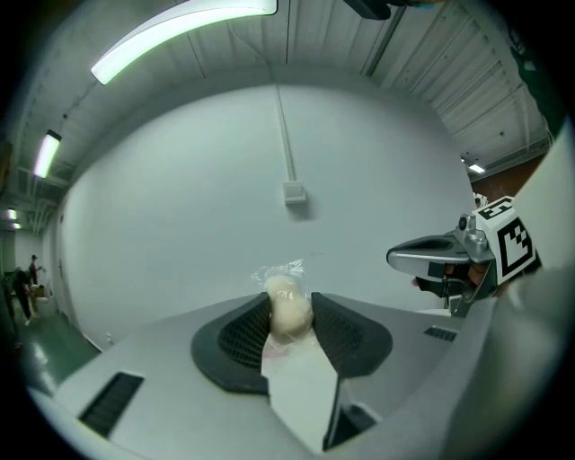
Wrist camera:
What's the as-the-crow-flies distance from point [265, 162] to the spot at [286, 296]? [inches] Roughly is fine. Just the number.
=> 24
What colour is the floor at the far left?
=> The floor there is green.
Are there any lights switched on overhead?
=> Yes, several are on.
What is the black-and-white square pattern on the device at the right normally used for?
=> Visual tracking by cameras
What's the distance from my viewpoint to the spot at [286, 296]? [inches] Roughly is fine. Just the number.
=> 4
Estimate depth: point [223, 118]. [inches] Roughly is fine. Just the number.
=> 24
